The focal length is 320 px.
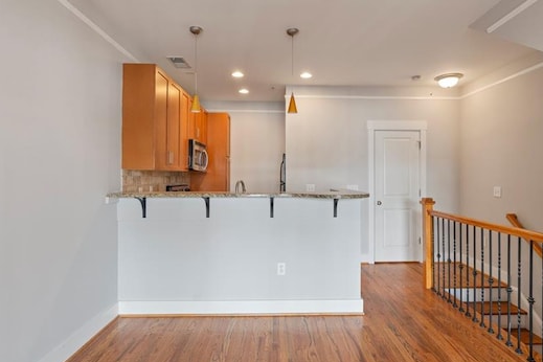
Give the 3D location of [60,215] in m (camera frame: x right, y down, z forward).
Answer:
(-1.40, 0.22, 2.17)

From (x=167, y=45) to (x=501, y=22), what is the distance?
2909mm

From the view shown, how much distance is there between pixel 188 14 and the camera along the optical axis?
2547mm

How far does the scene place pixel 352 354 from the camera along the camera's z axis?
2244mm

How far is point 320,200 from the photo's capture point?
113 inches

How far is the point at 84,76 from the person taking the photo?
240 centimetres

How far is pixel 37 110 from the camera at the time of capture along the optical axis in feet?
6.42

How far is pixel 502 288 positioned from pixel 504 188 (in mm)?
1218

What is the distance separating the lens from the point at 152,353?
2.31 metres

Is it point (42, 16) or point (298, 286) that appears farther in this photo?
point (298, 286)

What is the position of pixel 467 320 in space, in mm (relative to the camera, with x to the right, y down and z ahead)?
(1734, 1233, 2761)

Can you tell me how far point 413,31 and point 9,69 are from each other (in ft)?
9.87

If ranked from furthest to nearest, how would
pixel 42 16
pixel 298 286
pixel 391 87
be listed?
pixel 391 87, pixel 298 286, pixel 42 16

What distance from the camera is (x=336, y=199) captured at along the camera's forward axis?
2.80 meters

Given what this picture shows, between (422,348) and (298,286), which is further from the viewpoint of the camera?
(298,286)

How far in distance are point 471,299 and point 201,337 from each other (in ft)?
10.8

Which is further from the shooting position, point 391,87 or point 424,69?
point 391,87

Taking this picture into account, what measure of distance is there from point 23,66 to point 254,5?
5.14 ft

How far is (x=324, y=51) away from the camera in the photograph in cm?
328

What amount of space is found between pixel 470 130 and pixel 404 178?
1.14m

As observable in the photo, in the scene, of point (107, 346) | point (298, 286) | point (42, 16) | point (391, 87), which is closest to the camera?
point (42, 16)

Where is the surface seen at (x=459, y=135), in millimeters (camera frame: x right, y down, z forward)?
(2854, -692, 4650)

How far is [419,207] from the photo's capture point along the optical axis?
15.3ft
